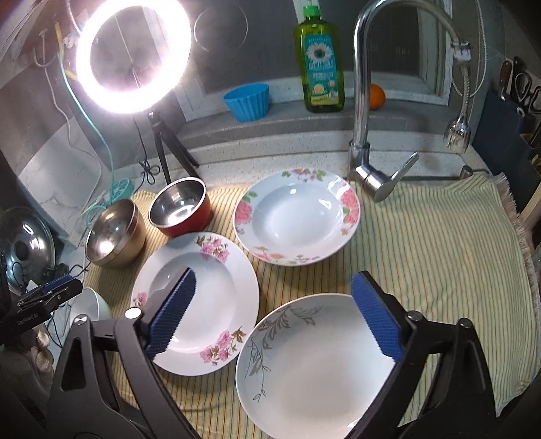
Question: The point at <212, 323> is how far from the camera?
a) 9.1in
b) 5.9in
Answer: a

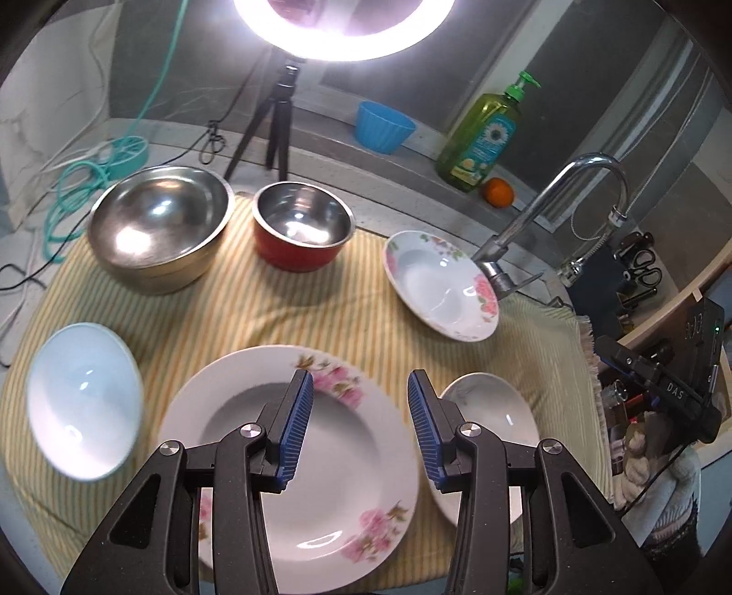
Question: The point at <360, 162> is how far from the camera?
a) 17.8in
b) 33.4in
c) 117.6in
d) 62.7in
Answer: a

